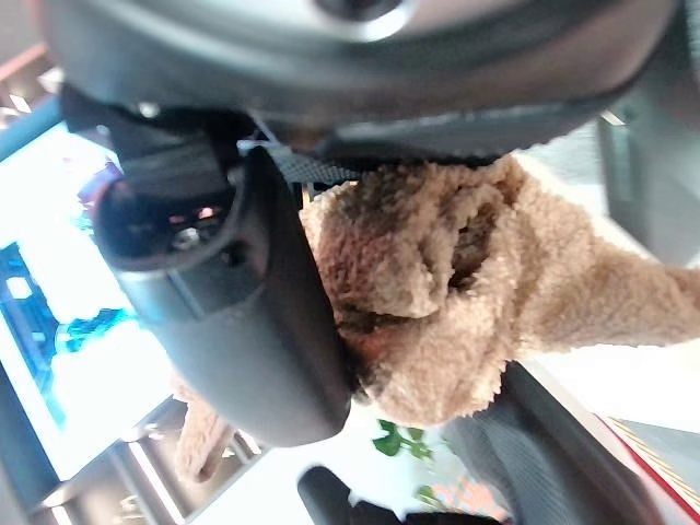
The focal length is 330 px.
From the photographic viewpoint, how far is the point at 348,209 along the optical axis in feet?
0.282

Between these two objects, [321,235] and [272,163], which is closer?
[272,163]

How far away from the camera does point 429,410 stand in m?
0.085

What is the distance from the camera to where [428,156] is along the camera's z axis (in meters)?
0.069

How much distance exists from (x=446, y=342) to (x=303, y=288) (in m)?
0.042

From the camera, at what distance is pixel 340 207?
87mm

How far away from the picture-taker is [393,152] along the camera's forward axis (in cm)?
6.5

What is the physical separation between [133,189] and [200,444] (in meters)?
0.081

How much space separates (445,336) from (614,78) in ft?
0.199

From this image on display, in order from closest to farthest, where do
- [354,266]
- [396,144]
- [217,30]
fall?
[217,30] → [396,144] → [354,266]

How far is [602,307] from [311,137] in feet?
0.313

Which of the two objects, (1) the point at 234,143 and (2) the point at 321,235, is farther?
(2) the point at 321,235

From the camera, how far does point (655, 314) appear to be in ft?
0.313

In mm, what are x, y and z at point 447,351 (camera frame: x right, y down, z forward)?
(27, 21, 86)

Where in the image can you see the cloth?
[439, 295]

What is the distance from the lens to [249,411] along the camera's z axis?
0.261ft

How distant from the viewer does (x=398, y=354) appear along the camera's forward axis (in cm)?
8.5

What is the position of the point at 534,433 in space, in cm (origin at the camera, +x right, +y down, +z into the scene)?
(5.9, 5.1, 10.3)
